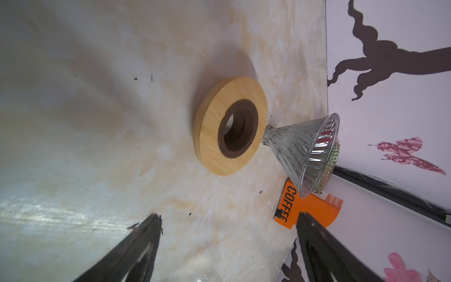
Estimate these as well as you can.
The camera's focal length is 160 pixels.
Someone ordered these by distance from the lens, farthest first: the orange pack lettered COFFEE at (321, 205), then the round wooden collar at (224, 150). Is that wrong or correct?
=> correct
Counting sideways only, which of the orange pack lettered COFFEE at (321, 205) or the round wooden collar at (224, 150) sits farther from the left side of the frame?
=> the orange pack lettered COFFEE
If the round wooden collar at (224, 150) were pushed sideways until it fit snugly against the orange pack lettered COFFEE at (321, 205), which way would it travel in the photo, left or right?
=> right
